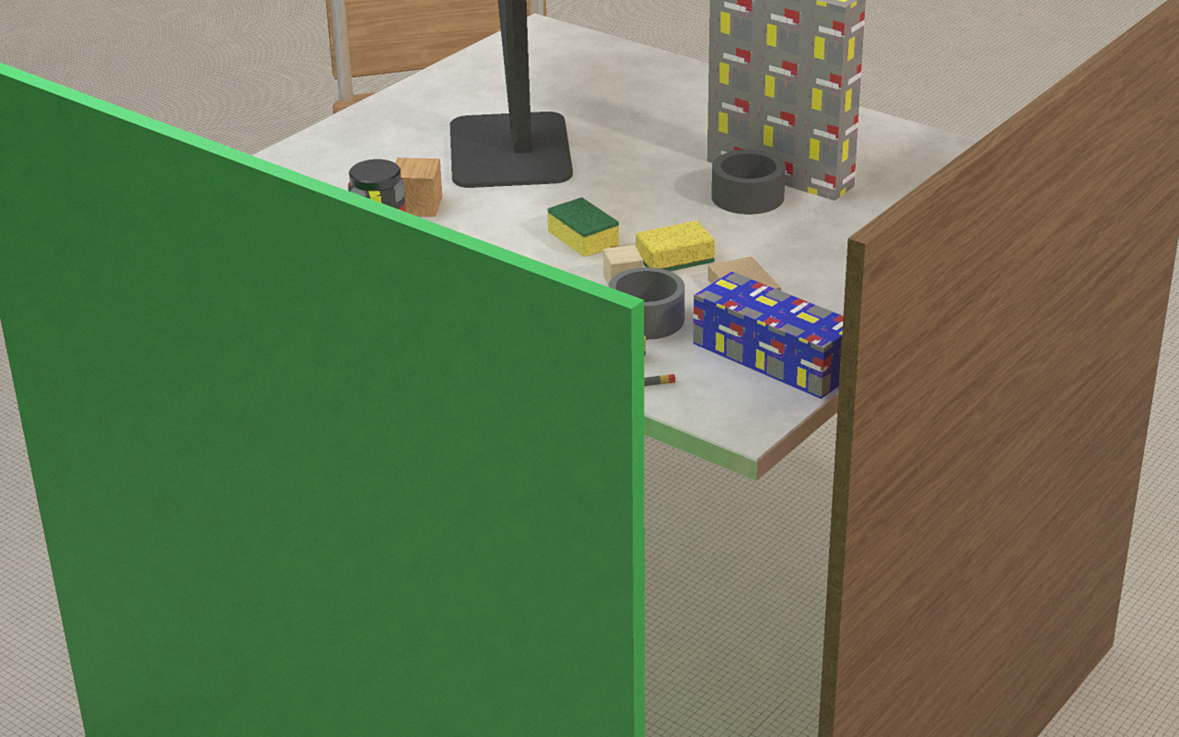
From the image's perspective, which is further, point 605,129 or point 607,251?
point 605,129

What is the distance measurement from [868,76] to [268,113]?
1491mm

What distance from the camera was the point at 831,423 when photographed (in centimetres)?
369.3

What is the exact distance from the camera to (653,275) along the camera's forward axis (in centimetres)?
247.7

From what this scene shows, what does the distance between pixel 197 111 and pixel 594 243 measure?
2.525 m

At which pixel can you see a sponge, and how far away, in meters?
(583, 227), 2.598 meters

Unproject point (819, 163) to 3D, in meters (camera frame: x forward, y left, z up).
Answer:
(2.712, -0.313, 0.279)

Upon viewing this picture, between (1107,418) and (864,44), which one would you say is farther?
(864,44)

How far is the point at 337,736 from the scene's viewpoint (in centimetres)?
254.7

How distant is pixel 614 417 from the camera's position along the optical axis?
1953mm

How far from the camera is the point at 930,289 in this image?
213.3 centimetres

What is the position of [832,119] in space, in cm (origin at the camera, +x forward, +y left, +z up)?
(266.6, -32.4, 33.3)

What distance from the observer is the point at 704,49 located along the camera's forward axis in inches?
203.03

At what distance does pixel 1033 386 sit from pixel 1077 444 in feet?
0.816

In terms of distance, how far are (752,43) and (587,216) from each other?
1.092 ft

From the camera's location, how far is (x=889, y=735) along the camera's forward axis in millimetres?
2468

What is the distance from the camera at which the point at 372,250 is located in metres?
2.071

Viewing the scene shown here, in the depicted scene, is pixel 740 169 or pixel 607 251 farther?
pixel 740 169

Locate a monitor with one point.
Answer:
[490,134]
